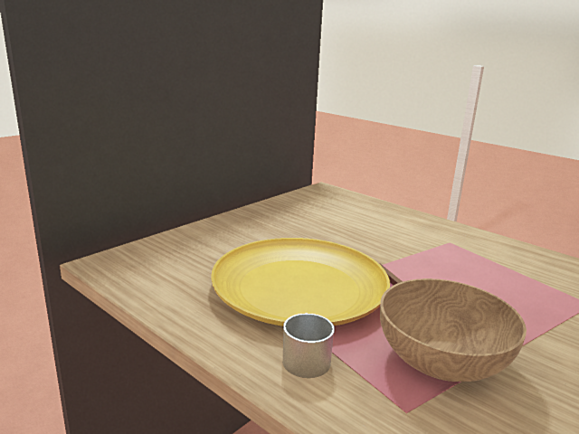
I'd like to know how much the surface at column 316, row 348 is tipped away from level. 90°
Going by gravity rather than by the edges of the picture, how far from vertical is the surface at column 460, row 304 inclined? 22°
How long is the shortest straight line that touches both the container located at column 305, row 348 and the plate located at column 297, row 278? 0.014 m
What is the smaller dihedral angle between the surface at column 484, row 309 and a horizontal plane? 74°
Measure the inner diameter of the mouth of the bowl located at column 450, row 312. 0.163 m
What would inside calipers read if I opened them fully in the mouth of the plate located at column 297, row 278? 0.266 m
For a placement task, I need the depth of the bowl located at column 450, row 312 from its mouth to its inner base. 0.066 m
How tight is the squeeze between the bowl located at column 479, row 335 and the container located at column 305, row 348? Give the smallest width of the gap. 0.059 m
